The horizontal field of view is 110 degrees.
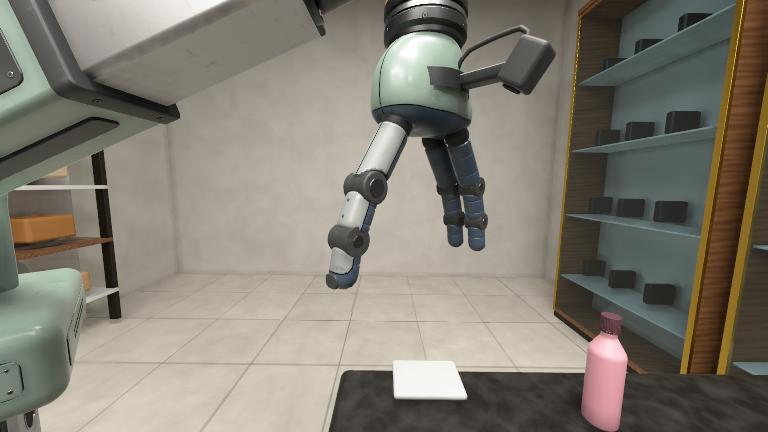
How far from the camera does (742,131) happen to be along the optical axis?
1.296 m

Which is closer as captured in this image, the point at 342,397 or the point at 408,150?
the point at 342,397

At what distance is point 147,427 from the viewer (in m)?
1.353

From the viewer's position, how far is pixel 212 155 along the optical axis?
135.37 inches

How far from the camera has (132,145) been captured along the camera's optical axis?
2937 millimetres

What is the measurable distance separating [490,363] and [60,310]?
6.944 feet

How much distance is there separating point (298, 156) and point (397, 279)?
202.1 centimetres

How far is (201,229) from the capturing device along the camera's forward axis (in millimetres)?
3551

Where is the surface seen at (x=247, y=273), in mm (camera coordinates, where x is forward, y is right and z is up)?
(3620, -1829, -770)

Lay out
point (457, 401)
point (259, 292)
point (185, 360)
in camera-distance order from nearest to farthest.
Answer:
point (457, 401)
point (185, 360)
point (259, 292)

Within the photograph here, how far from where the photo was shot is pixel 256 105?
11.041ft

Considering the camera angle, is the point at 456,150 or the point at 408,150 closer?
the point at 456,150

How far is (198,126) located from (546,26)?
4.442m

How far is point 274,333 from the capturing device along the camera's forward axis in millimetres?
2209

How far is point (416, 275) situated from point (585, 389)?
3.112 metres

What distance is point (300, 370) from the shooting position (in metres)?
1.777

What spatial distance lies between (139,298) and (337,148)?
105.89 inches

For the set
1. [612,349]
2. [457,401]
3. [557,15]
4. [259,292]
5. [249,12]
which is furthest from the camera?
[557,15]

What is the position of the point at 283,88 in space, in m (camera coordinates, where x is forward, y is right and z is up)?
(3.341, -1.243, 1.577)

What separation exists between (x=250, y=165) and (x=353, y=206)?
375.6cm

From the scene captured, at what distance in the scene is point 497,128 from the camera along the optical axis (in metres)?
3.392

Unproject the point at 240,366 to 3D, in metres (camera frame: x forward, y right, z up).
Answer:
(1.809, -0.961, -1.008)
